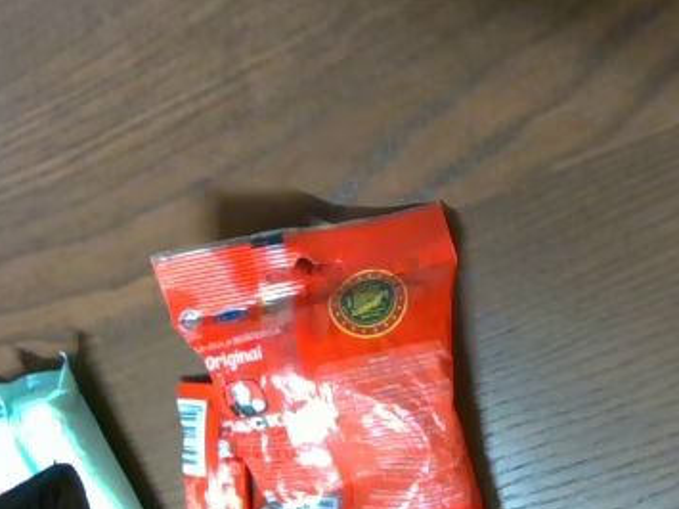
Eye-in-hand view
In image coordinates where x increases rightward, what sign, positive or negative, does the horizontal displacement from the red pouch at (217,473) to the green packet at (20,427) have?
Negative
If this photo were rotated 90 degrees clockwise, would the red pouch end up below or above the green packet at (20,427)?
Below
